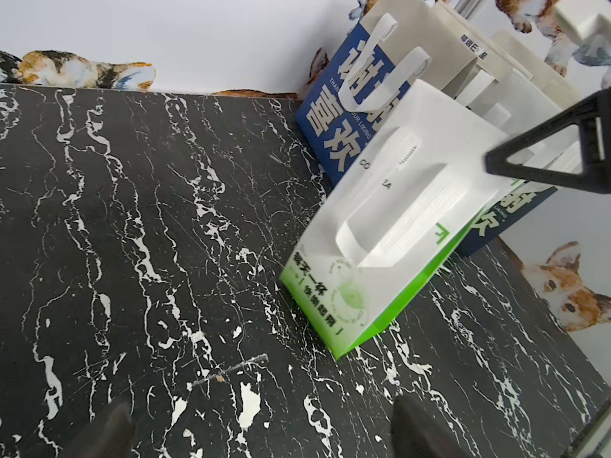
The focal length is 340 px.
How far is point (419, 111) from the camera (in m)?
0.294
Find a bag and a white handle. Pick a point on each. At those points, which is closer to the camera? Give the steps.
Bag: pixel (399, 211), depth ≈ 31.0 cm
White handle: pixel (413, 65), depth ≈ 47.2 cm
Comparison: 31.0 < 47.2
Closer to the camera: bag
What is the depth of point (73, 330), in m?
0.337
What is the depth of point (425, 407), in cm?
44.3
